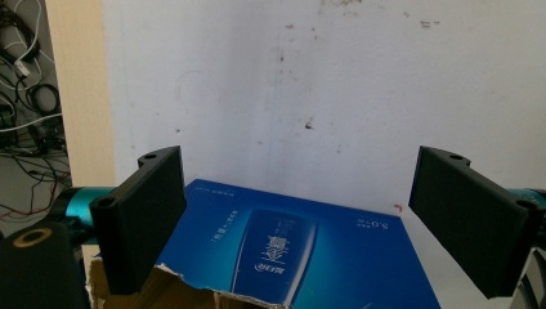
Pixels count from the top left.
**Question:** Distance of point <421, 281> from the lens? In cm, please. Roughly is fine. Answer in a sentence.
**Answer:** Relative to the camera, point <421, 281> sits at a depth of 21 centimeters.

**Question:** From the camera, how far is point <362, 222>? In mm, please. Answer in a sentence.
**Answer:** Looking through the camera, point <362, 222> is about 293 millimeters away.

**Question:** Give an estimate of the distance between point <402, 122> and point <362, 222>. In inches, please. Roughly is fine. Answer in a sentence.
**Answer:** Measured in 3D, the distance from point <402, 122> to point <362, 222> is 4 inches.

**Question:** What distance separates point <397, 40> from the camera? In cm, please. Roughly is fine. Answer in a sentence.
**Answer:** The range from the camera to point <397, 40> is 27 centimeters.

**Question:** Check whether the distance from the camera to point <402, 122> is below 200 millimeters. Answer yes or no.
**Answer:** No

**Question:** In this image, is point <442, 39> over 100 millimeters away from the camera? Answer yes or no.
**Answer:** Yes

